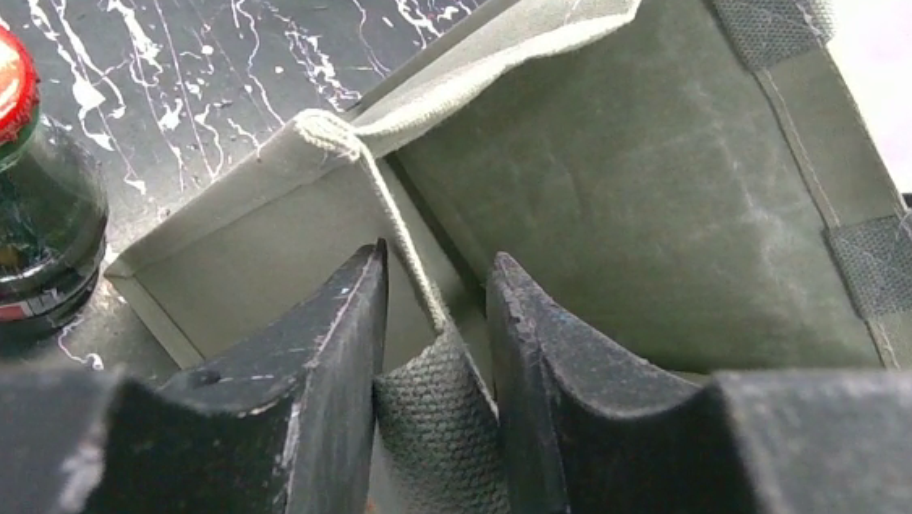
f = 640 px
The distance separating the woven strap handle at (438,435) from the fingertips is 1.6 in.
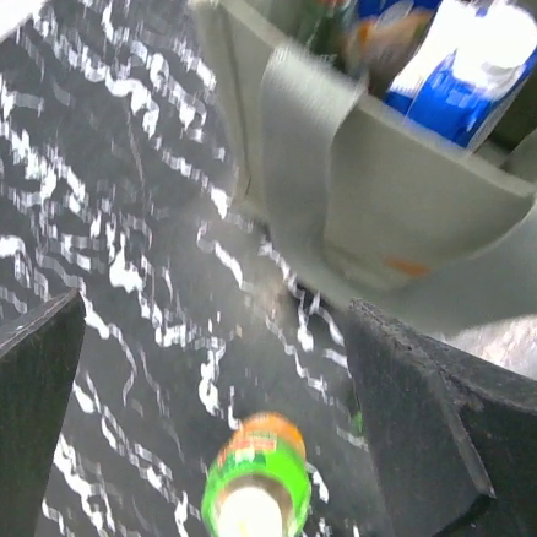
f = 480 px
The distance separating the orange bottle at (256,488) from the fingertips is 5.8 in.
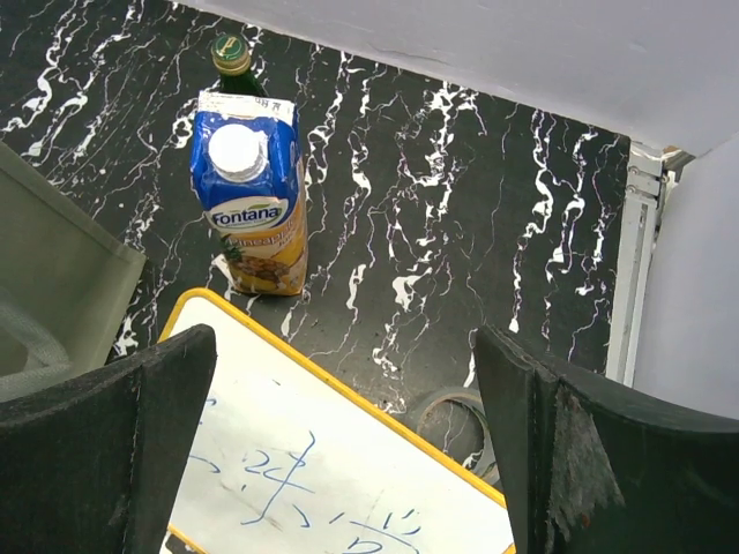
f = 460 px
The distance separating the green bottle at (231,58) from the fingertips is 11.3 in.
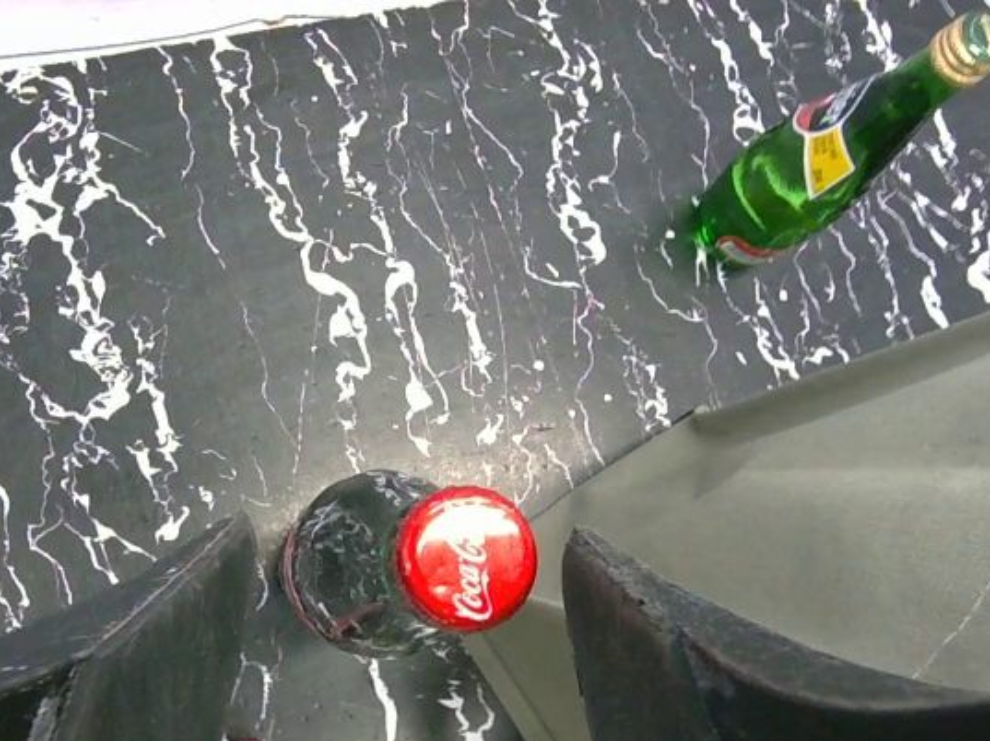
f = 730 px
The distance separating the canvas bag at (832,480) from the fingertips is 6.6 in.
